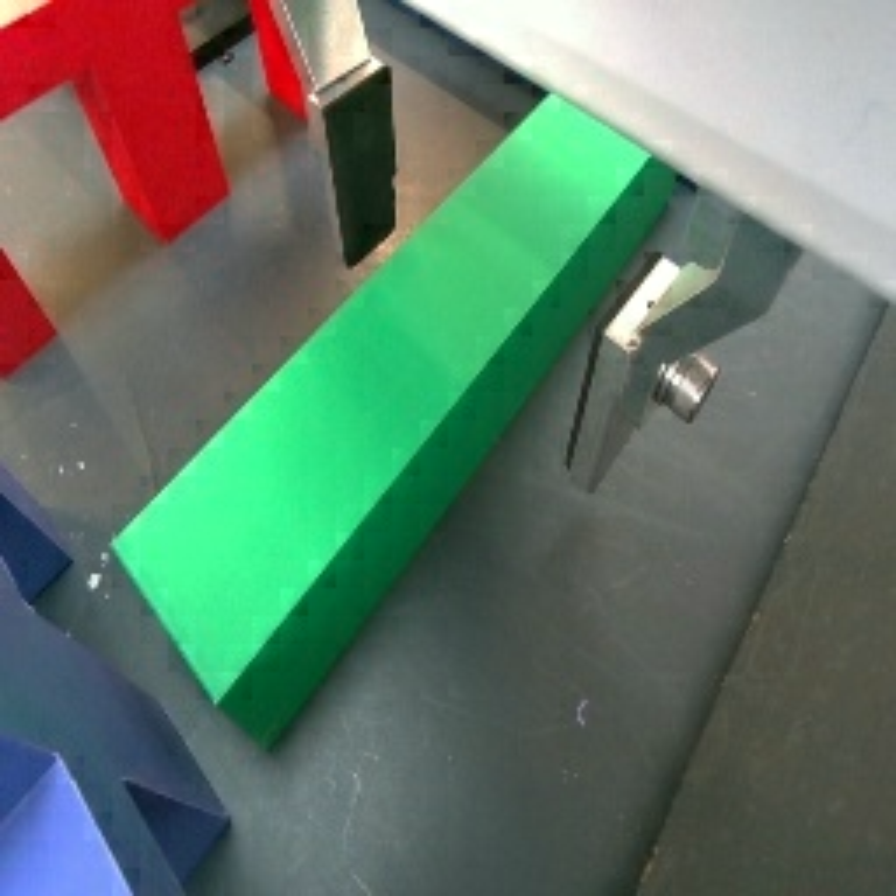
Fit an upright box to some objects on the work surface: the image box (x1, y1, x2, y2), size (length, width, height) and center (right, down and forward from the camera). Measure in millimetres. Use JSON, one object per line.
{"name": "green rectangular block", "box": [116, 98, 672, 746], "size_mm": [178, 40, 37], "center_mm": [2, -21, 157]}

